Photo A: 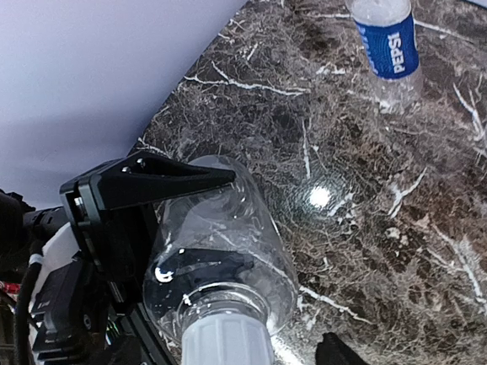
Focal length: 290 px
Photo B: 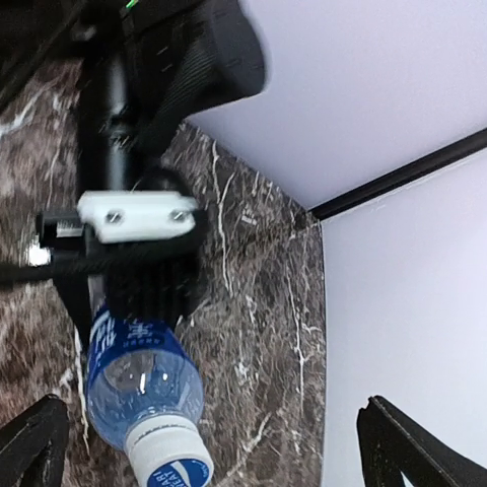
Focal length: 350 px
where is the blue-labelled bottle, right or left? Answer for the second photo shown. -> Left.
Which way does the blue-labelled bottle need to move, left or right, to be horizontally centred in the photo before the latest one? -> Left.
